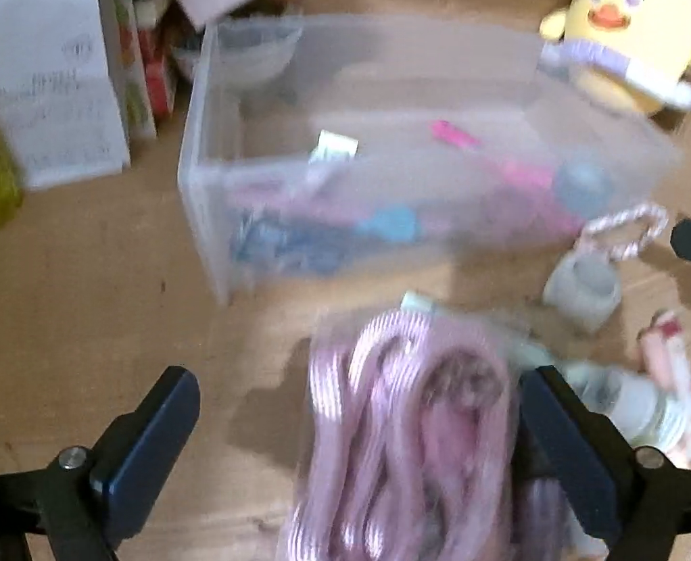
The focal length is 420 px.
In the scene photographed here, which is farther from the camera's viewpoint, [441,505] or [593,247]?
[593,247]

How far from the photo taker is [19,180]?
222 mm

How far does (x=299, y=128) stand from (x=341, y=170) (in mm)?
155

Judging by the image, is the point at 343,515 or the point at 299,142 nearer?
the point at 343,515

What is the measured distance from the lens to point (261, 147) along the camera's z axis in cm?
26.0

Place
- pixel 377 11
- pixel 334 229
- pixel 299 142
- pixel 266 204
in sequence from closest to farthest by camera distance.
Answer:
pixel 266 204 < pixel 334 229 < pixel 299 142 < pixel 377 11

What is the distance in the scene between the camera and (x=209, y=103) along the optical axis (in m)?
0.164

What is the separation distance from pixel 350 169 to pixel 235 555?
5.73 inches

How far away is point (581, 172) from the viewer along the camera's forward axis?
0.169 m

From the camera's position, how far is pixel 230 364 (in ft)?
0.559

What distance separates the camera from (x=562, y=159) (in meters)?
0.158

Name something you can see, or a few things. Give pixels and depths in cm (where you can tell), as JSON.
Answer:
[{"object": "clear plastic bin", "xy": [227, 198]}, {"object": "small white jar", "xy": [585, 286], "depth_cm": 17.7}]

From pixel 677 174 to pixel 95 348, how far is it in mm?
470

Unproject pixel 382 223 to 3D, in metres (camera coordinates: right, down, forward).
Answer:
(0.015, -0.024, 0.171)

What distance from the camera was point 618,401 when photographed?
0.429 ft

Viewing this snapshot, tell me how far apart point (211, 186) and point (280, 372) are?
0.082 metres

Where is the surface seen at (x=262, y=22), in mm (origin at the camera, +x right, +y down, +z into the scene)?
(-54, -162, 222)

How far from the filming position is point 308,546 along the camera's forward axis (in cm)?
11.0
